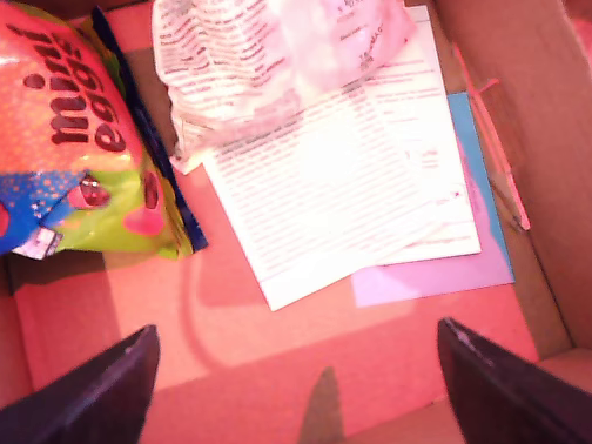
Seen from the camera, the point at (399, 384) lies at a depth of nineteen centimetres.
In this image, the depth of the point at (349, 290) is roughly nineteen centimetres.
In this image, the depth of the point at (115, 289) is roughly eighteen centimetres.
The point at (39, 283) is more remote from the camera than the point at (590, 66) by three centimetres.
